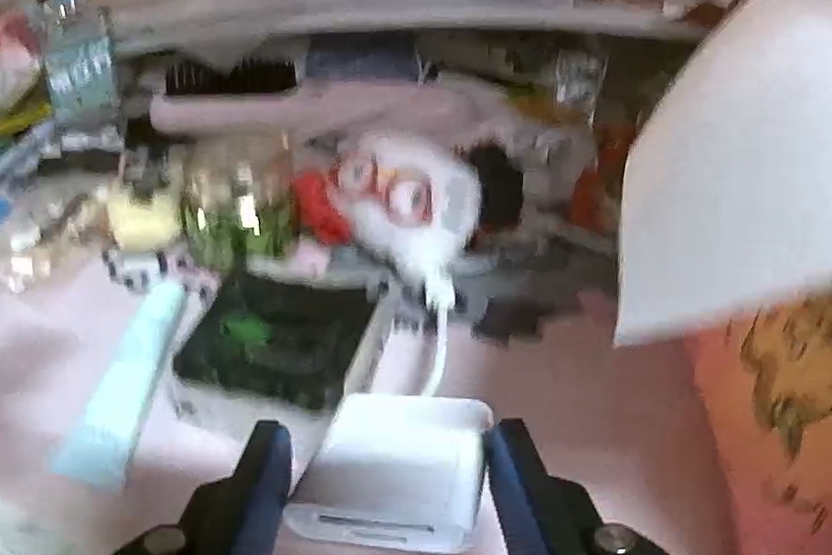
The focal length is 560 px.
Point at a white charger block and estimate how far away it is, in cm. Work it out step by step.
Location: (393, 474)
Opposite edges: (312, 460), (483, 480)
Apparent size = √((483 − 312)² + (480 − 460)²) = 172 px
Actual size ≈ 3.7 cm
Distance from the camera = focal length × actual size ÷ apparent size = 560 × 3.7 ÷ 172 = 12.0 cm
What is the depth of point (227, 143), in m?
0.21
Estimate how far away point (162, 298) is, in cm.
18.6
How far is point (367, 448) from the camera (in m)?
0.12
